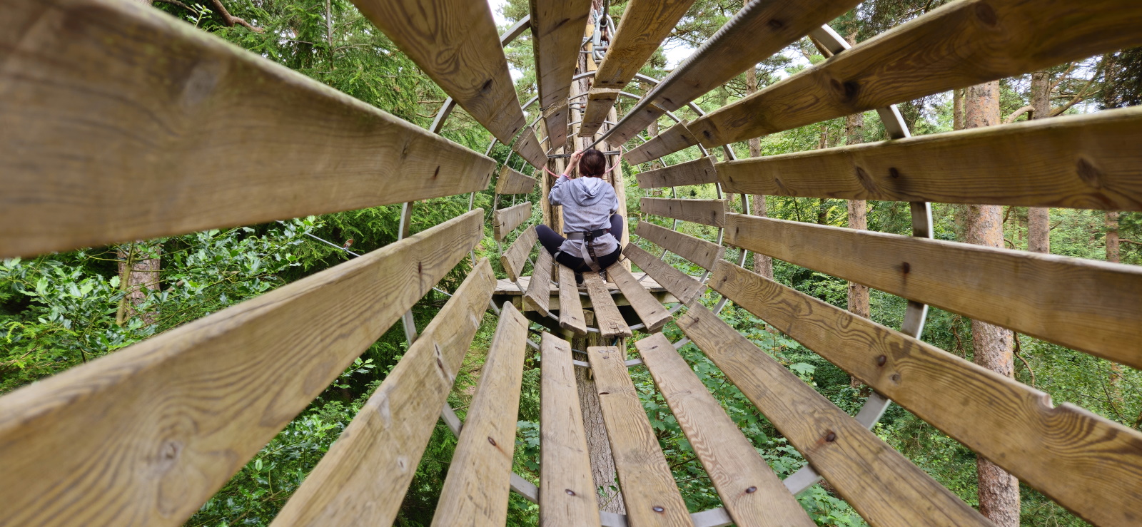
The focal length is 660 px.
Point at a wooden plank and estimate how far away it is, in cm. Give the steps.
Position in the image: (682, 245)
Edges: (635, 227), (719, 259)
Span in pixels = sqrt((719 - 635)**2 + (259 - 227)**2) = 90 px
Real span ~ 40.2 cm
Distance from the camera = focal length * real span / span in pixels = 660 * 40.2 / 90 = 294.8 cm
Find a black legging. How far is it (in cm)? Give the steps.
Position in the image: (576, 262)
Edges: (539, 242), (622, 245)
Span in pixels = sqrt((622 - 539)**2 + (245 - 242)**2) = 83 px
Real span ~ 44.6 cm
Distance from the camera = focal length * real span / span in pixels = 660 * 44.6 / 83 = 354.7 cm
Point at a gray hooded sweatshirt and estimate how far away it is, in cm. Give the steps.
Position in the image: (586, 212)
Edges: (576, 178), (599, 256)
Span in pixels = sqrt((599 - 576)**2 + (256 - 178)**2) = 81 px
Real span ~ 43.4 cm
Distance from the camera = focal length * real span / span in pixels = 660 * 43.4 / 81 = 353.6 cm
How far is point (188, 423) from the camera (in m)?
0.92
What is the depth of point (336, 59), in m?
3.27
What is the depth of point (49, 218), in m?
0.84
